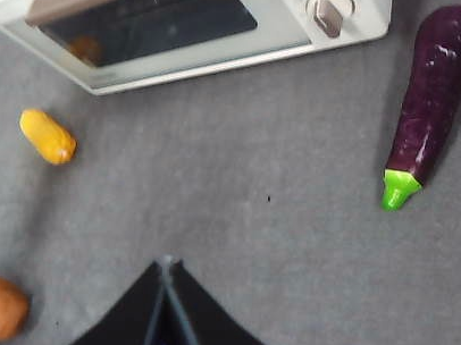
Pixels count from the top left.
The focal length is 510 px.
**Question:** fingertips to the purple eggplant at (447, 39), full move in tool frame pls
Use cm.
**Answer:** Go 20.8 cm to the right, 2.8 cm up and 27.9 cm forward.

